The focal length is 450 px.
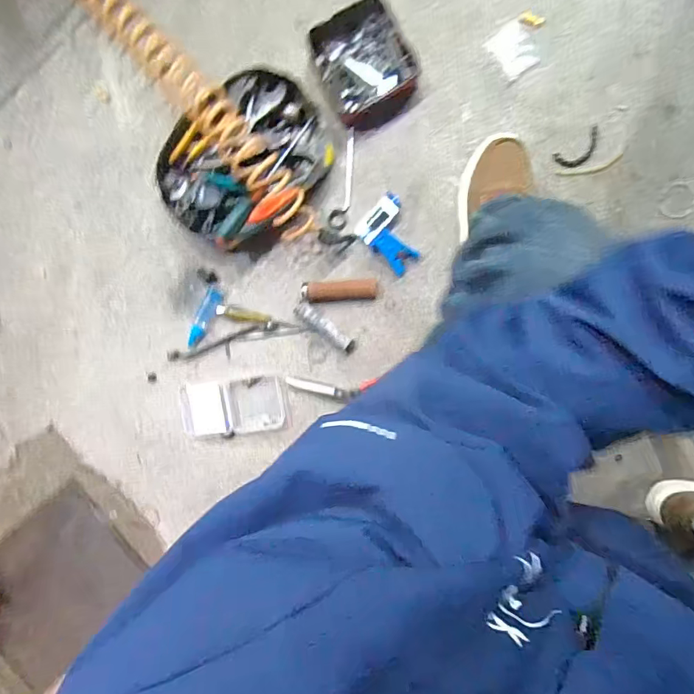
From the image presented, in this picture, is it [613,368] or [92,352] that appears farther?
[92,352]

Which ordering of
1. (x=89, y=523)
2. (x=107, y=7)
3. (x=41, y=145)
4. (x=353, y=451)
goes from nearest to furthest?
1. (x=353, y=451)
2. (x=107, y=7)
3. (x=41, y=145)
4. (x=89, y=523)

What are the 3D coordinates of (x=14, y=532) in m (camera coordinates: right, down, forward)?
(-0.717, 0.399, 0.945)

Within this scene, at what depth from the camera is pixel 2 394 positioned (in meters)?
0.90

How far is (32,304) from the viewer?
0.89 metres

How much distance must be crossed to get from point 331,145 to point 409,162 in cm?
14.1

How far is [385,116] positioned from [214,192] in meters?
0.33

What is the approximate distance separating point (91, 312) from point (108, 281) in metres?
0.07

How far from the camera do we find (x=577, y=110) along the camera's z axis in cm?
77.8

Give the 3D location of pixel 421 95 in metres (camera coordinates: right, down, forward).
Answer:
(0.129, -0.437, 0.786)

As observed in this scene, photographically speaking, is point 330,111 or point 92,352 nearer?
point 330,111

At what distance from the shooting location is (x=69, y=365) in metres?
0.89

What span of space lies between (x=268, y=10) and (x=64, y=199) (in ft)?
1.69

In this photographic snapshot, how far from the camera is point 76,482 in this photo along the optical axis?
93.0cm

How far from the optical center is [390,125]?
2.611 feet

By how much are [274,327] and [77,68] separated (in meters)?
0.59

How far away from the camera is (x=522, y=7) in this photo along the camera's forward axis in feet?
2.48

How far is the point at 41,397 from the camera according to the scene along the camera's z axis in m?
0.90

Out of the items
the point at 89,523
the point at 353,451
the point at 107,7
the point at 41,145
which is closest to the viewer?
the point at 353,451

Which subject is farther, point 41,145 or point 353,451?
point 41,145

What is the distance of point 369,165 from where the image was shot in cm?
80.3

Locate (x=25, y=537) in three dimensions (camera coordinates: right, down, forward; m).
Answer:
(-0.696, 0.412, 0.950)
